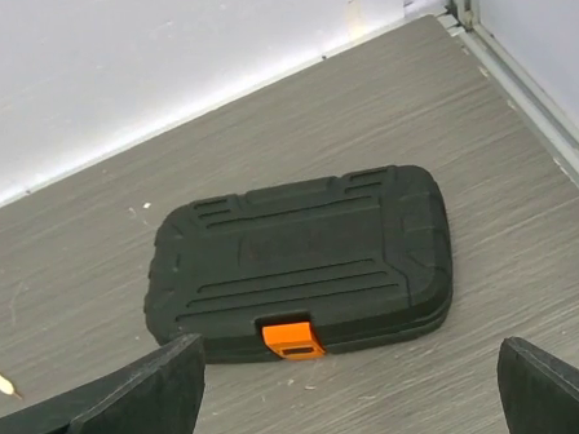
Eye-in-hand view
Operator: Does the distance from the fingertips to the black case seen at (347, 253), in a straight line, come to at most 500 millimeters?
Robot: Yes.
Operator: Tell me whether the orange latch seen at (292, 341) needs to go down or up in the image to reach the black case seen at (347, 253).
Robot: Up.
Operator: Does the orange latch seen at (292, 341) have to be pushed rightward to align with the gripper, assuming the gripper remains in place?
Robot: Yes.
